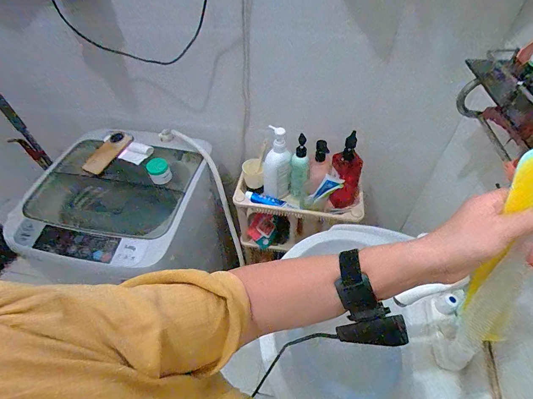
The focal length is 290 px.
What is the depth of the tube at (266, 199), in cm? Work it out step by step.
Edges: (244, 193), (286, 203)
True size ≈ 13.8 cm
Size in the image = √((286 − 244)² + (203 − 193)²) = 43 px
Depth = focal length × true size ÷ size in the image = 290 × 13.8 ÷ 43 = 93.1 cm
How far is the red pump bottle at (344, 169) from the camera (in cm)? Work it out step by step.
Edges: (352, 131), (347, 207)
True size ≈ 22.3 cm
Size in the image = √((352 − 347)² + (207 − 131)²) = 76 px
Depth = focal length × true size ÷ size in the image = 290 × 22.3 ÷ 76 = 85.1 cm
